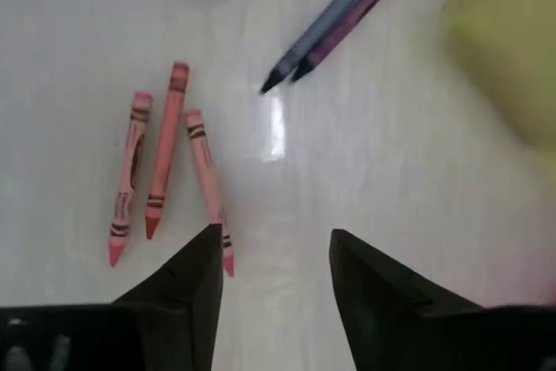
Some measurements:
Operator: aligned with the purple crayon @ (334,39) within 40 millimeters?
Robot: No.
Operator: Would a 96 millimeters advance of the TCP along its approach vector fall short of the purple crayon @ (334,39)?
Robot: Yes.
